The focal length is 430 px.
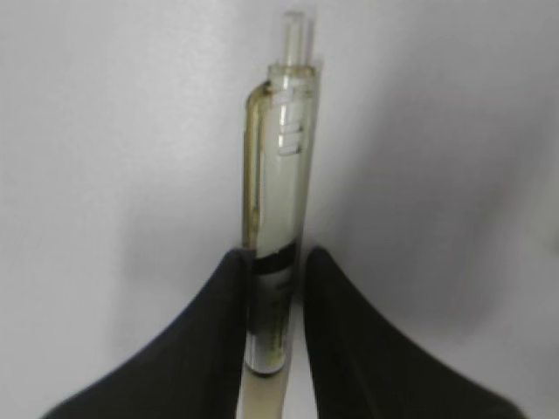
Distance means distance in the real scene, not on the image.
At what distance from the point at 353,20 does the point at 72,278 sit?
0.10 m

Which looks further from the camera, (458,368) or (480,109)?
(458,368)

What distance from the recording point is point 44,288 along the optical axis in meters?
0.12

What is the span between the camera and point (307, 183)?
105 mm

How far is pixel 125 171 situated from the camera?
10.8 centimetres

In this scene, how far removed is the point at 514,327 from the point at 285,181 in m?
0.07

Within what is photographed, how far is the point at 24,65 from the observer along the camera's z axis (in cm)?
9.9

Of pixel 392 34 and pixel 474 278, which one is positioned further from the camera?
pixel 474 278

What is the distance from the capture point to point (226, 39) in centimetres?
9.4

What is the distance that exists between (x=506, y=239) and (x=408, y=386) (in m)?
0.06

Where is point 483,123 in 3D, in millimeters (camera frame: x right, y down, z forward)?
(45, -16, 97)

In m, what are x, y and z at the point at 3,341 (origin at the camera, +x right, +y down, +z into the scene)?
(-0.085, 0.045, 0.132)

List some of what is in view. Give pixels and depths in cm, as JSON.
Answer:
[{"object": "pen", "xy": [281, 201], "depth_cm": 10.1}]

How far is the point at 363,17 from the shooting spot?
9.0 cm

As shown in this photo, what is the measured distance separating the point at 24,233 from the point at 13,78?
41 mm

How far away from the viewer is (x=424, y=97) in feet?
0.31

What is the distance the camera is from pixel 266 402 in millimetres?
124
